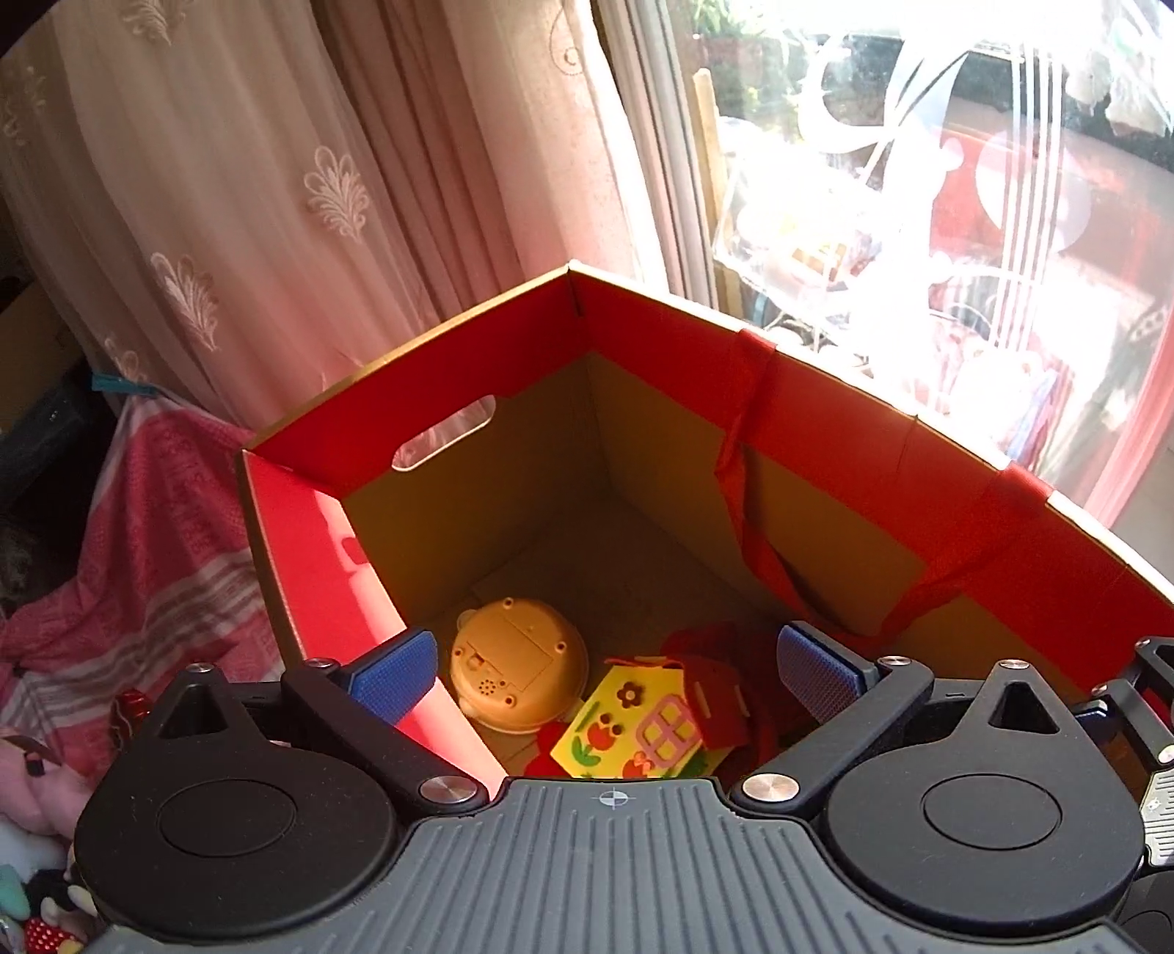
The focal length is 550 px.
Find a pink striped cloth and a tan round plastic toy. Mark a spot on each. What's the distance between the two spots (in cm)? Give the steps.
Pink striped cloth: pixel (161, 594), depth: about 44.6 cm
Tan round plastic toy: pixel (519, 660), depth: about 37.4 cm
Gap in the image plane: about 43.0 cm
Depth gap = 44.6 - 37.4 = 7.2 cm
Straight-line distance = sqrt(gap in the image plane^2 + depth gap^2) = sqrt(43.0^2 + 7.2^2) = 43.6 cm
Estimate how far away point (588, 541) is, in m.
0.487
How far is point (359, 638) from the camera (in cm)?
20.9
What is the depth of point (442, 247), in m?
0.559
